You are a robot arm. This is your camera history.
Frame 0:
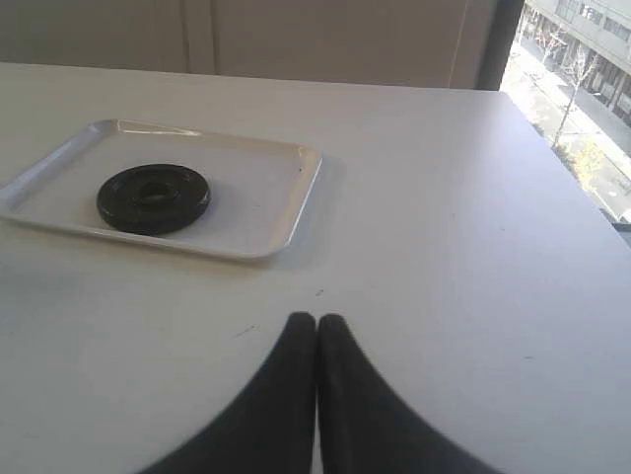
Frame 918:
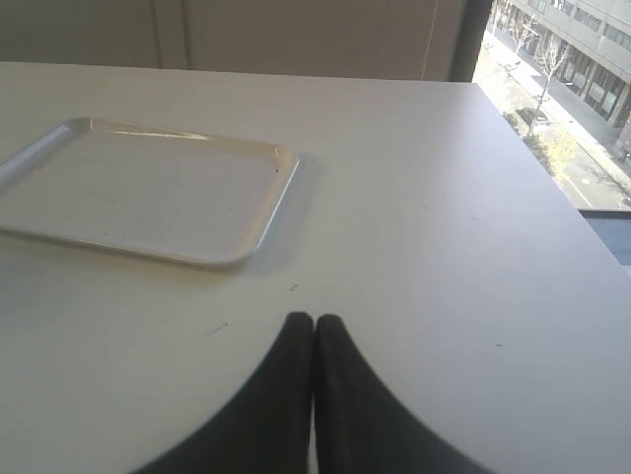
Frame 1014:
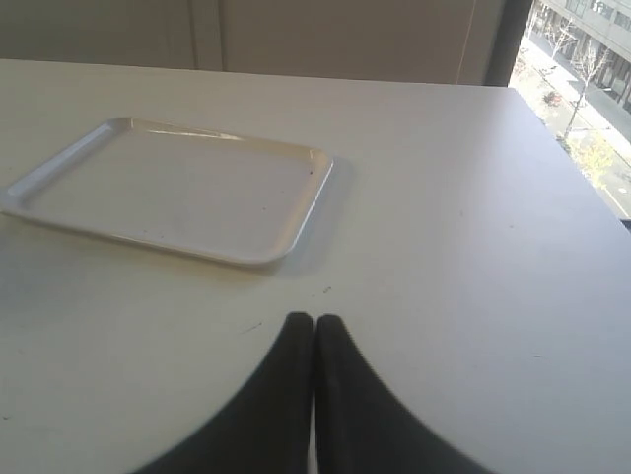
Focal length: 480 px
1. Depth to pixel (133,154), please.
49.4 cm.
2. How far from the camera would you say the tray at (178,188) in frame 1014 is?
44.6 cm.
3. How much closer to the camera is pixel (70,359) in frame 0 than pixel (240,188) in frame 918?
15.9 cm.
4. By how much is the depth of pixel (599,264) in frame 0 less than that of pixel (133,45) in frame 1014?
68.9 cm.
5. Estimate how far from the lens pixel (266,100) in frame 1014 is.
61.6 cm.
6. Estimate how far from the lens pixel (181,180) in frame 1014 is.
45.8 cm.
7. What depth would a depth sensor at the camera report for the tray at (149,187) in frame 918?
44.0 cm.
